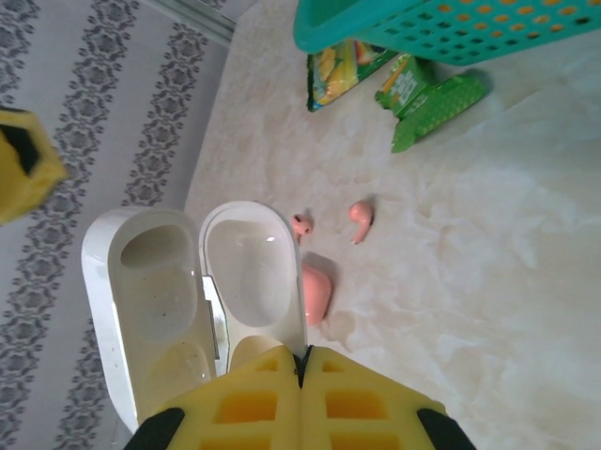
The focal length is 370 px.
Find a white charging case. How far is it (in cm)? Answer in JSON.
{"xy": [189, 304], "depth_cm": 8.8}
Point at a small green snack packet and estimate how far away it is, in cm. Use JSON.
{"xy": [424, 103], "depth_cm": 23.3}
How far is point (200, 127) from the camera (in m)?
0.766
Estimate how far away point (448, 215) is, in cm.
22.3
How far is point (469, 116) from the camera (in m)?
0.227
